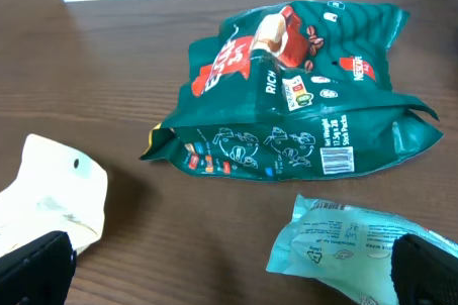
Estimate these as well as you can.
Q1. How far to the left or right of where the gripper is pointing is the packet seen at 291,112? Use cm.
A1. Right: 4.3 cm.

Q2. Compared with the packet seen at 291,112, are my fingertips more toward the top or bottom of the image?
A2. Bottom.

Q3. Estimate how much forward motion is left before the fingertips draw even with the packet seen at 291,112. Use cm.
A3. About 14.4 cm.

